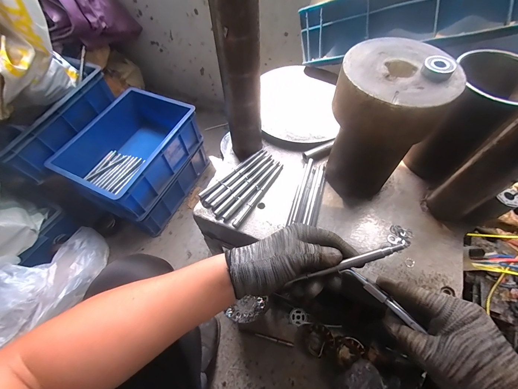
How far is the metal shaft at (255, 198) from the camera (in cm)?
47.8
